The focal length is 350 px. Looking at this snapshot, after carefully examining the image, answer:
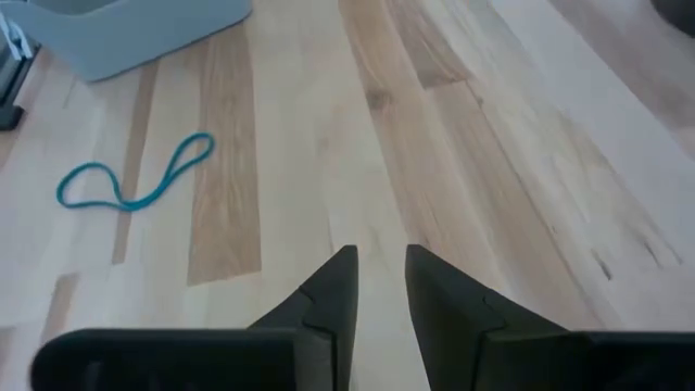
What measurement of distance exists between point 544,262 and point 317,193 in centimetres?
13.7

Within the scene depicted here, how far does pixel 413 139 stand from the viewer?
242 mm

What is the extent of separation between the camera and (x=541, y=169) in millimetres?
217

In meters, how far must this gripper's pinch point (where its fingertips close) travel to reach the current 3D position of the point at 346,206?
0.11

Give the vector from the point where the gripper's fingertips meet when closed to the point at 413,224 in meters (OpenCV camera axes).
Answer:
(0.027, -0.003, 0.100)

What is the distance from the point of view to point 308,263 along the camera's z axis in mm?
205

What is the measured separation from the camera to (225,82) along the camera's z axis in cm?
30.2

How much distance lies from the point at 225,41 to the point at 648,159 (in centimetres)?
34.7

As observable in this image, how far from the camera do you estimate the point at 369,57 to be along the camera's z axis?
294 millimetres

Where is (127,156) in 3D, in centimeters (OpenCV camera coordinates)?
(-17.2, -3.2, 27.0)

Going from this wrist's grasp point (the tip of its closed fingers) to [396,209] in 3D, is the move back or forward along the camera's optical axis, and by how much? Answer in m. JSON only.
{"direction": "forward", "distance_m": 0.107}

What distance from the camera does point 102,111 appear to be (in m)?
0.30

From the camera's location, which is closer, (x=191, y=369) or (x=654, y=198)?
(x=191, y=369)

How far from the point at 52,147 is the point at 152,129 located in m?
0.09

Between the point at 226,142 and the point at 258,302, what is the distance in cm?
12.8

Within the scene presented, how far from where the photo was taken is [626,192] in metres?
0.20

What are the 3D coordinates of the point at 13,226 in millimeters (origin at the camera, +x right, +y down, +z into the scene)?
(-241, 20, 250)

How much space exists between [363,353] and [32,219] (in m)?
0.25

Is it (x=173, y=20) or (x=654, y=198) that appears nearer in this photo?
(x=654, y=198)

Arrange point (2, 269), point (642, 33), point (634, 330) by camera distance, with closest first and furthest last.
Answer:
point (634, 330), point (2, 269), point (642, 33)

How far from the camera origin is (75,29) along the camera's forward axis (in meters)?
0.28

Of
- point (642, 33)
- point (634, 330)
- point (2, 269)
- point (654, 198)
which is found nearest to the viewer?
point (634, 330)

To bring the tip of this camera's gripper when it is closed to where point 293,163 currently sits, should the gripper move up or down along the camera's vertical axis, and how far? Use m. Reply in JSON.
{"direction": "up", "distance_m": 0.043}

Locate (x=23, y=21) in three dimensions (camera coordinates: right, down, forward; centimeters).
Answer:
(-25.1, -13.6, 26.9)

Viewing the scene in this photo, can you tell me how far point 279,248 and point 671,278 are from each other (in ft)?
0.68

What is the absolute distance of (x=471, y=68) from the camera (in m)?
0.27

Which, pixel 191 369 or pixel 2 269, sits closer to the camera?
pixel 191 369
